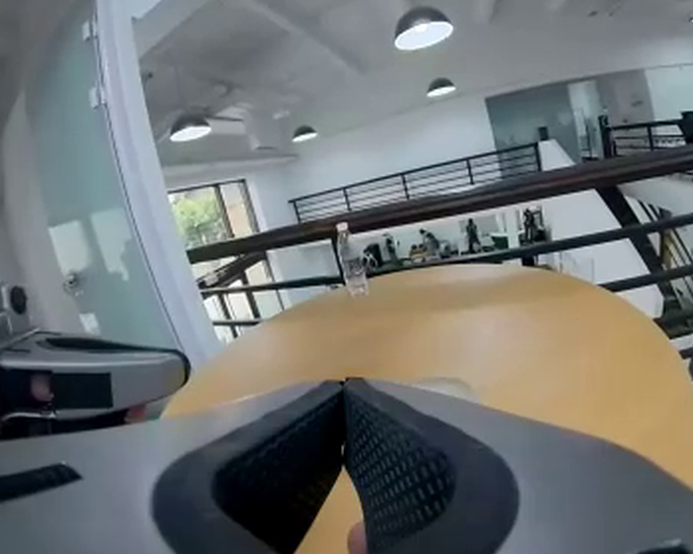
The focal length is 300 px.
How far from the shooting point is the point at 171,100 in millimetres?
3843

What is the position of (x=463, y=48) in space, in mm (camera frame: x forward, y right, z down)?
(4629, 2348, -4439)

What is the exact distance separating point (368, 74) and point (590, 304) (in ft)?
21.560

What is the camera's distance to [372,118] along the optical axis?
19.248 feet

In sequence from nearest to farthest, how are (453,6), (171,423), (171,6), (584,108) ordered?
(171,423), (171,6), (453,6), (584,108)

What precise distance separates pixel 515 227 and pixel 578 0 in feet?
15.632

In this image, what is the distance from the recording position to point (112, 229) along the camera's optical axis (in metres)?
1.114

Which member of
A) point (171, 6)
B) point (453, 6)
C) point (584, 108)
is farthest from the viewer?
point (584, 108)

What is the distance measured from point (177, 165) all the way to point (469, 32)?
19.568 feet

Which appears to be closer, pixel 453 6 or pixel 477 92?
pixel 453 6

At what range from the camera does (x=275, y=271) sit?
7.300 meters

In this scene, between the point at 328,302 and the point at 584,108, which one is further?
the point at 584,108

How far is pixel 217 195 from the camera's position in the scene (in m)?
6.165

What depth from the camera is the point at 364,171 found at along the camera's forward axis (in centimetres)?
645.9

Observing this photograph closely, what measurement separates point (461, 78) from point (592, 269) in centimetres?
434.6

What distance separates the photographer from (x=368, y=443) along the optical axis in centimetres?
9.7

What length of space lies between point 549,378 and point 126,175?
1.458 metres

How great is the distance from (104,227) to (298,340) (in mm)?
1097

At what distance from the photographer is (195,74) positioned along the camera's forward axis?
12.137 ft

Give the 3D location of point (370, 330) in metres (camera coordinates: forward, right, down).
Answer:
(0.723, 0.057, 0.130)

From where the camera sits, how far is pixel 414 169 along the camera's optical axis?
19.767ft

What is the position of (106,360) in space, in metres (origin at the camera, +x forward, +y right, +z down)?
(0.139, -0.130, 0.050)

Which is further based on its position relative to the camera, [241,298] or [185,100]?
[241,298]
